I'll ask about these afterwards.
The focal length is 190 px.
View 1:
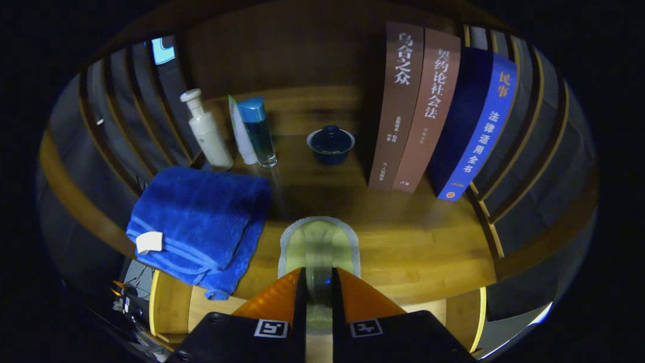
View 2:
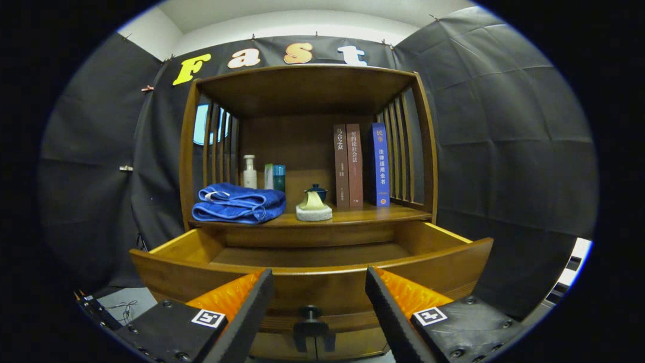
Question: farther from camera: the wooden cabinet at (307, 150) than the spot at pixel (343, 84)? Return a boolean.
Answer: True

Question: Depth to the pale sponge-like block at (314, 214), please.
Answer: 36.9cm or so.

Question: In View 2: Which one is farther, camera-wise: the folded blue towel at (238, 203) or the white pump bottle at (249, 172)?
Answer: The white pump bottle.

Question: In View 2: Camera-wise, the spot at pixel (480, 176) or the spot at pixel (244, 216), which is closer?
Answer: The closer one is the spot at pixel (244, 216).

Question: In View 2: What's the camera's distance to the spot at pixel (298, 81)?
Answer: Looks like 42.1cm.

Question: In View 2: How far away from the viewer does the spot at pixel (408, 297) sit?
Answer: About 8.2cm.

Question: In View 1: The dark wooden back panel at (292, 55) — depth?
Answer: About 26.0cm from the camera.

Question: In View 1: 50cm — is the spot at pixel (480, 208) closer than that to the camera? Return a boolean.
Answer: True

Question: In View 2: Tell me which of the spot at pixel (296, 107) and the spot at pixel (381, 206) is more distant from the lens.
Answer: The spot at pixel (296, 107) sits farther back.

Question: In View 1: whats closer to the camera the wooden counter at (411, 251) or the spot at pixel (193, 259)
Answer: It's the spot at pixel (193, 259).

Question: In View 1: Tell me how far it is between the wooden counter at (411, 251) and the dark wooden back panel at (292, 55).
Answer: Just about 38.1cm.

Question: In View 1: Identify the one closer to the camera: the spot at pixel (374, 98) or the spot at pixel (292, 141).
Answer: The spot at pixel (374, 98) is closer to the camera.

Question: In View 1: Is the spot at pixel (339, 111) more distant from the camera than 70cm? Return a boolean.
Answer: False

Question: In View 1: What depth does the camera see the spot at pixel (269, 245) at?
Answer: Roughly 22.4cm.

